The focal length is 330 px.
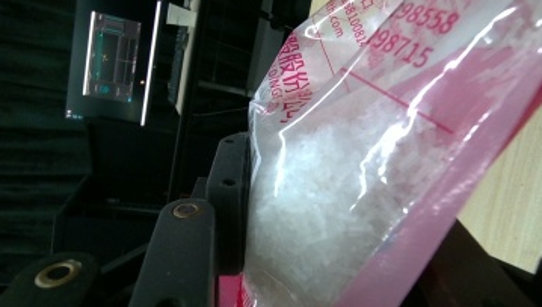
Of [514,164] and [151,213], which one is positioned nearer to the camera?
[514,164]

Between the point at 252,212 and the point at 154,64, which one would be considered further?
the point at 154,64

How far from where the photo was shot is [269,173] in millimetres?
84

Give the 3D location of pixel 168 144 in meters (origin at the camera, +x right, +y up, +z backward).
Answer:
(-0.553, 0.048, -1.762)

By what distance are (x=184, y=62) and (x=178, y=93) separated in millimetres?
211

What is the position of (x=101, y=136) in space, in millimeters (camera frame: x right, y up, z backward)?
(-882, 86, -1699)

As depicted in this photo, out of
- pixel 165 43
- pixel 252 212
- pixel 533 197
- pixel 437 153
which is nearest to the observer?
pixel 437 153

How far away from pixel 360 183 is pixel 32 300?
6.3 cm

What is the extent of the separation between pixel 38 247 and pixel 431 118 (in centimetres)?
250.0

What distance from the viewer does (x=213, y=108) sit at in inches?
72.44

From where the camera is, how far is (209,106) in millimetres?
1833

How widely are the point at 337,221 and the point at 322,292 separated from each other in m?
0.015

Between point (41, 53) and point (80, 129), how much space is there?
0.446 m

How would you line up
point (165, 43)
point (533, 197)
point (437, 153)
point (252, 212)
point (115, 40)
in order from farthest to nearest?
1. point (165, 43)
2. point (115, 40)
3. point (533, 197)
4. point (252, 212)
5. point (437, 153)

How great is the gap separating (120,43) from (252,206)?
1729 mm

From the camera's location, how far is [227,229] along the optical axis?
8.2 cm

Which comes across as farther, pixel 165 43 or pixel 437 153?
pixel 165 43

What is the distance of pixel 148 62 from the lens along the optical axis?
1.610m

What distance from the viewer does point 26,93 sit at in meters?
1.814

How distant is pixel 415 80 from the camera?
0.068 meters

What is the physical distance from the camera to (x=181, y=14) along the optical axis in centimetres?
129.9

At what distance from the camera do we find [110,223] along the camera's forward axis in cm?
156.1

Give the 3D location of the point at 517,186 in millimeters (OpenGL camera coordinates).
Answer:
(151, -20, -200)
